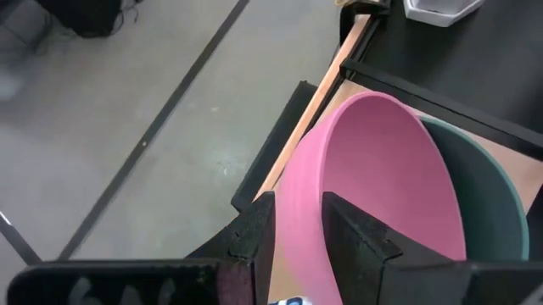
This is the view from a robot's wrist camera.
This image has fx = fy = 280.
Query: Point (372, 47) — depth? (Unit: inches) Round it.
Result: 19 inches
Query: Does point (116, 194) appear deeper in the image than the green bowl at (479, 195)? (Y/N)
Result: Y
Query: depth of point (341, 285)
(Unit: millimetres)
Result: 84 millimetres
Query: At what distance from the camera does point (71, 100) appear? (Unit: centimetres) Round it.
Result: 194 centimetres
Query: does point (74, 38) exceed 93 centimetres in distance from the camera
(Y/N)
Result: Y
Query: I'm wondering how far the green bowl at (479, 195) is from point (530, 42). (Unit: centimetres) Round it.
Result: 37 centimetres
